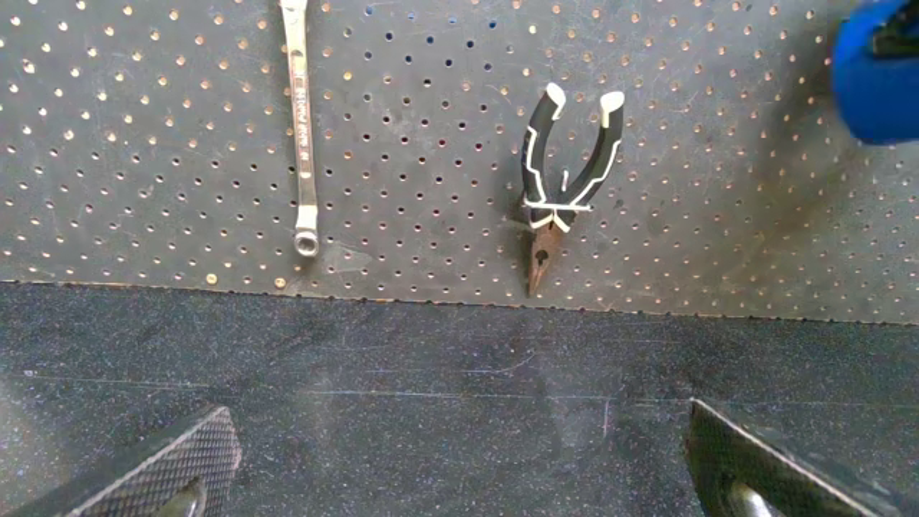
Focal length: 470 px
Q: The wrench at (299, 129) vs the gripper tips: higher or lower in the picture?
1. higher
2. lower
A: 1. higher
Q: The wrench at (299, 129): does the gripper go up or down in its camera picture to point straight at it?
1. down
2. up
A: 2. up
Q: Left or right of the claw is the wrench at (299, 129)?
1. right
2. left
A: 2. left
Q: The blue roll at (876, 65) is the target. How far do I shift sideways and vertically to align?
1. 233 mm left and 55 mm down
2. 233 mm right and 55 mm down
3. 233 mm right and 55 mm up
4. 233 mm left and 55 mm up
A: 3. 233 mm right and 55 mm up
